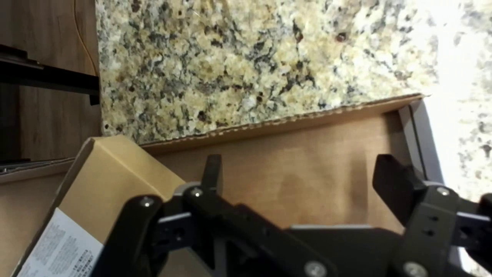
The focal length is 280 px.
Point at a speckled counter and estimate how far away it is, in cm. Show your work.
Position in the image: (250, 69)
Edges: (99, 72), (437, 72)
Apparent size = 437 - 99 = 338 px
Physical size ≈ 25.3 cm
Distance = focal length · physical size / apparent size = 280 · 25.3 / 338 = 21.0 cm
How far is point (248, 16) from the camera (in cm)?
20.4
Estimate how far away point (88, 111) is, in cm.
132.1
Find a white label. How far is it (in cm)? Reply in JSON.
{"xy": [61, 249], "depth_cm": 17.6}
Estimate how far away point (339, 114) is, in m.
0.173
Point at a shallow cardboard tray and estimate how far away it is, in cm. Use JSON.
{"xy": [307, 184], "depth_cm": 19.2}
